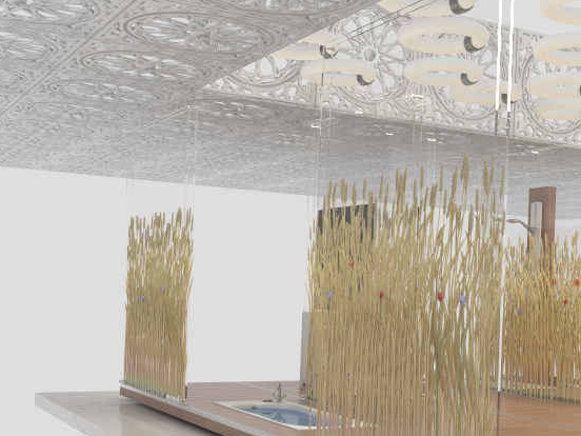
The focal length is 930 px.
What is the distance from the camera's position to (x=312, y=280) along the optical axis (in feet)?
28.6

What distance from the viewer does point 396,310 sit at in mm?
5075

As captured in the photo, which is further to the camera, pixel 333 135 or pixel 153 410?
pixel 153 410

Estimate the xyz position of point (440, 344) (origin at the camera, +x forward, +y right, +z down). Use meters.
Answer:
(4.68, 0.76, 0.64)

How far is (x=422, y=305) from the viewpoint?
4.85 m

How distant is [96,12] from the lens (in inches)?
249

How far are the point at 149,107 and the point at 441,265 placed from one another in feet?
17.9

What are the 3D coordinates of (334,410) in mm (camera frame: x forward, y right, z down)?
(5619, 264, 1170)

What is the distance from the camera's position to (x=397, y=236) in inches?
202

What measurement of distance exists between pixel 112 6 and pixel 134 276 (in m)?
3.85

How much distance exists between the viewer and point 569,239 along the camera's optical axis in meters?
9.18

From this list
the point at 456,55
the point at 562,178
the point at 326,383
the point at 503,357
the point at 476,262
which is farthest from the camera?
the point at 503,357

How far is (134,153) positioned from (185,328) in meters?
2.28

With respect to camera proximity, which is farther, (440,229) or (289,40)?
(289,40)

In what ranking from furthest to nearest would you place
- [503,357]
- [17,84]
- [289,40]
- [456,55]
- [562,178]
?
[503,357], [562,178], [17,84], [289,40], [456,55]

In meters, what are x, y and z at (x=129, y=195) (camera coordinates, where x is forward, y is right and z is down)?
(9.78, -1.64, -0.22)

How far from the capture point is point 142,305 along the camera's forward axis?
918 cm

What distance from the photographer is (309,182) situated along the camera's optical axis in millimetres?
8898

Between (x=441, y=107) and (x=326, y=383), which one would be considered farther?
(x=326, y=383)

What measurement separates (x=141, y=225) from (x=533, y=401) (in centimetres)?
427

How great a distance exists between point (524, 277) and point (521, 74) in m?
2.30

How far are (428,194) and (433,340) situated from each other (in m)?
0.77

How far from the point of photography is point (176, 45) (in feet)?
23.2
